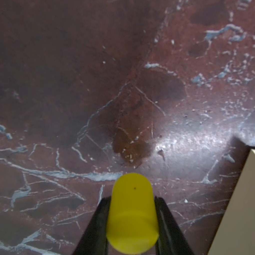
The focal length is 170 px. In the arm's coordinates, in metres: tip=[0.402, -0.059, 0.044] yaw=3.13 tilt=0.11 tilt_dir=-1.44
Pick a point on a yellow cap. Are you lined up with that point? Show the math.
Yellow cap: at (132, 214)
Spot straight below the gripper: (131, 204)
Offset right in the image ≈ 0.000 m
Offset up in the image ≈ 0.011 m, ignoring height (the point only appears below the landing spot because of the viewpoint)
Image right, in the arm's axes = (cos(yaw), sin(yaw)) = (cos(3.13), sin(3.13)) = (-1.000, 0.012)
Image up, in the arm's axes = (-sin(yaw), cos(yaw)) = (-0.012, -1.000)
Move = offset right × image right + offset up × image up = 0.000 × (-1.000, 0.012) + 0.011 × (-0.012, -1.000) = (0.000, -0.011) m
Goal = tip + move = (0.402, -0.059) + (0.000, -0.011) = (0.402, -0.070) m
Length of the move = √(0.000² + (-0.011)²) = 0.011 m
Lined up (within 0.02 m)? 0.011 < 0.02, so yes
